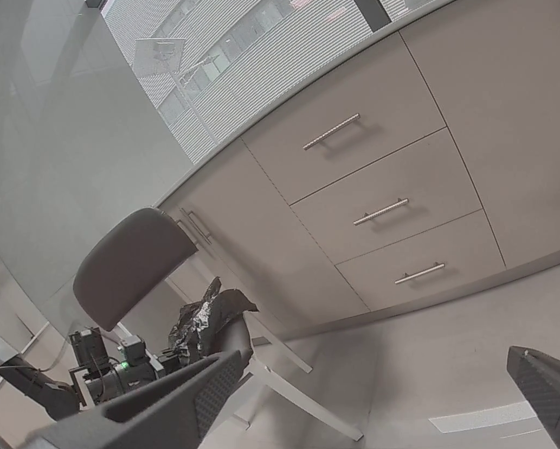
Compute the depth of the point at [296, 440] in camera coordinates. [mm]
779
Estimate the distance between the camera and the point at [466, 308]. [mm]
721
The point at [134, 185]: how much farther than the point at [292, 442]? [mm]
513
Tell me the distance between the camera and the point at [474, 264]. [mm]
619
